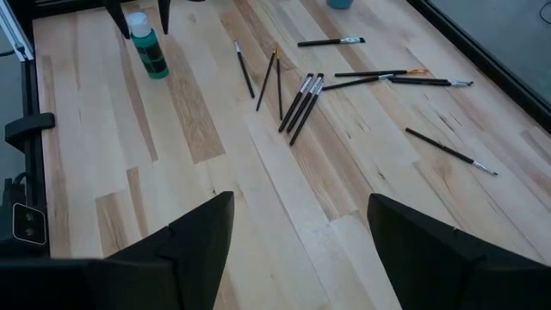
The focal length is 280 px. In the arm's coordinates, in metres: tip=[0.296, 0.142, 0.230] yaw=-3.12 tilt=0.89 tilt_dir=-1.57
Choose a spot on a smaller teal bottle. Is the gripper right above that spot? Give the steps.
Smaller teal bottle: pixel (142, 33)
Where the gripper would land: (278, 280)
Gap right in the picture: about -0.195 m
Gap up in the picture: about 0.308 m
Picture right, in the arm's axes = (cos(yaw), sin(yaw)) = (cos(-3.12), sin(-3.12)) = (-1.000, -0.022)
Picture up, in the arm's axes = (-sin(yaw), cos(yaw)) = (0.022, -1.000)
Move = gap right * picture right + gap up * picture up = -0.195 * (-1.000, -0.022) + 0.308 * (0.022, -1.000) = (0.202, -0.304) m
New position = tip + move = (0.296, 0.142) + (0.202, -0.304) = (0.498, -0.162) m
Length of the move = sqrt(0.202^2 + (-0.304)^2) = 0.365 m
Lined up (within 0.02 m)? 0.365 >= 0.02, so no
